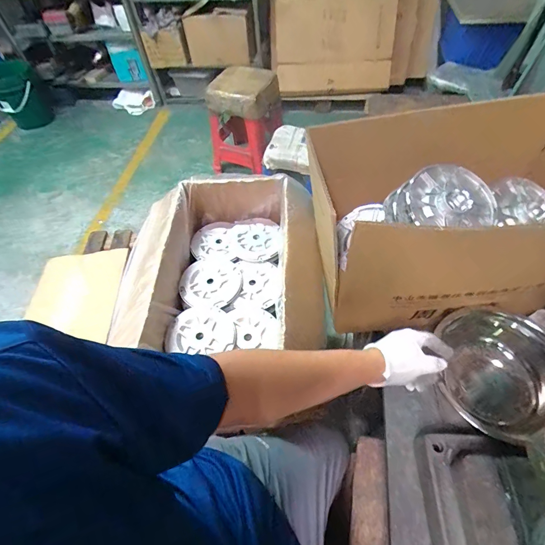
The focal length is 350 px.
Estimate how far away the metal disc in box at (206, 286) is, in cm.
79.7
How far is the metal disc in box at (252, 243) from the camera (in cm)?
87.1
